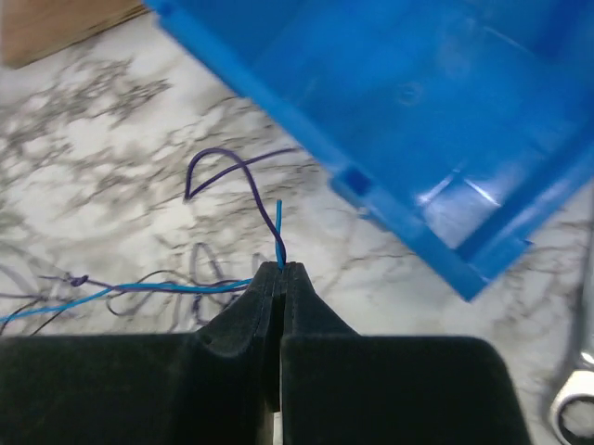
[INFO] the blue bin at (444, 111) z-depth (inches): 9.4
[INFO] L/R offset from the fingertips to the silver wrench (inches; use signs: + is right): +6.1
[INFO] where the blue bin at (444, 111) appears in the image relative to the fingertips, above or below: above
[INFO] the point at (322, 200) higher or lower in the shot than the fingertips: higher
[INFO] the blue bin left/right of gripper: right
